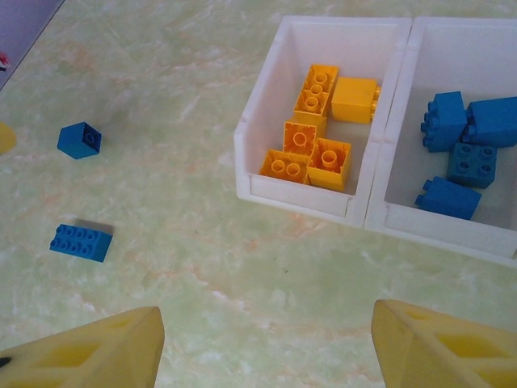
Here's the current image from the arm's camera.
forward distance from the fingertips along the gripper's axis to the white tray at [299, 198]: 18.3 centimetres
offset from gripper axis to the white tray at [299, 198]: Right 3.2 centimetres, then down 4.8 centimetres
